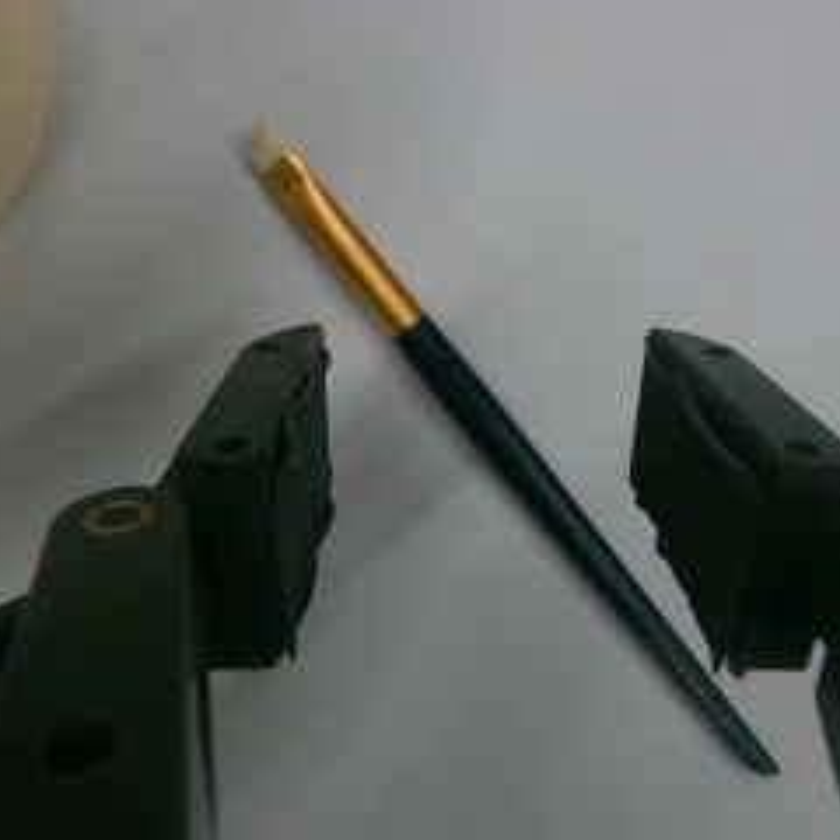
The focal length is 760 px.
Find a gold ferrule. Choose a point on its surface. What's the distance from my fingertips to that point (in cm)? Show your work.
Where the fingertips would meet: at (501, 433), depth ≈ 11.2 cm
Gold ferrule: at (295, 190), depth ≈ 13.0 cm
Forward = object depth − fingertip depth = 13.0 − 11.2 = 1.8 cm
Right of the fingertips ≈ -3.4 cm
Down from the fingertips ≈ -4.1 cm
Total distance = √(forward² + right² + down²) = √(1.8² + (-3.4)² + (-4.1)²) = 5.6 cm
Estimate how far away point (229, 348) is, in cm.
12.7
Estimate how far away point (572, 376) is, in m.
0.142
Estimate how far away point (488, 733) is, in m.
0.134
